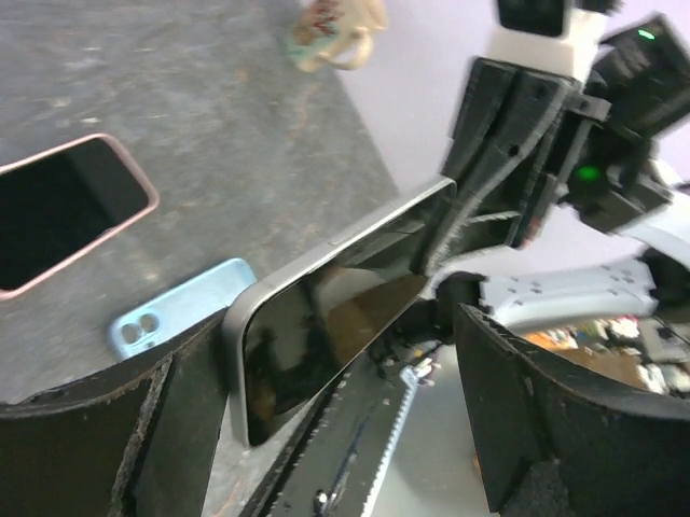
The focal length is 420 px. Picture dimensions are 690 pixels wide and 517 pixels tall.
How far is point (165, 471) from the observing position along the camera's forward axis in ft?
0.291

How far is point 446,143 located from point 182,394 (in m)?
0.767

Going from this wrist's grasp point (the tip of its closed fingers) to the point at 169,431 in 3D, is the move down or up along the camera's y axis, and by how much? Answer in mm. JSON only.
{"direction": "down", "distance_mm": 18}

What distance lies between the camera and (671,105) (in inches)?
10.08

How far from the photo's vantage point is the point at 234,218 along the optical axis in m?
0.461

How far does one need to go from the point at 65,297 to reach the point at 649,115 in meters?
0.417

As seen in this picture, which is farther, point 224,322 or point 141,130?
point 141,130

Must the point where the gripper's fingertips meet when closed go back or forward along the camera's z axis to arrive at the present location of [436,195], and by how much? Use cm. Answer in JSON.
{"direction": "forward", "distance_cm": 5.8}

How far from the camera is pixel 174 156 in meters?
0.421

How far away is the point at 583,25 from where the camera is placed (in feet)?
0.719

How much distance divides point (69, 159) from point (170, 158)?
10.2 centimetres

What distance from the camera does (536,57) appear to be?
0.763 feet

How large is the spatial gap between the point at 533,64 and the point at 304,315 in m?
0.194

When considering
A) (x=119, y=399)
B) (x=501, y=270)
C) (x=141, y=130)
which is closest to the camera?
(x=119, y=399)

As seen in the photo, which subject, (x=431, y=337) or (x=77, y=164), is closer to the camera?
(x=77, y=164)

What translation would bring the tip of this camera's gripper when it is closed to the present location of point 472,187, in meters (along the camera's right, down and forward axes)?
(0.067, -0.058, 0.080)

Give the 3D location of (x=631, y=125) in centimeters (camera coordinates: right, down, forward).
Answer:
(18.1, -8.8, 27.1)

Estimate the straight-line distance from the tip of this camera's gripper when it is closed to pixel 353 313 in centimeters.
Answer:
3.2

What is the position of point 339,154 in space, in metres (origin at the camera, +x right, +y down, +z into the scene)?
(-0.020, -0.171, 0.681)

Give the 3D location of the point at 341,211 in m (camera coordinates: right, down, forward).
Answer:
(-0.015, -0.074, 0.637)

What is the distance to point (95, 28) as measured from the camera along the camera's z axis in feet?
1.282

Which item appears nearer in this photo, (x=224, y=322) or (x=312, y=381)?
(x=224, y=322)

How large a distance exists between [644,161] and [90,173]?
41.8 cm

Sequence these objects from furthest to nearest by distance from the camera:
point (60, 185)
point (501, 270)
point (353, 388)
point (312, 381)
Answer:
point (501, 270) > point (353, 388) > point (60, 185) > point (312, 381)

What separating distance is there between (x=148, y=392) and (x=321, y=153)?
23.19 inches

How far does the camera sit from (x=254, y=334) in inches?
5.09

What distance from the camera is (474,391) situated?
12.4 cm
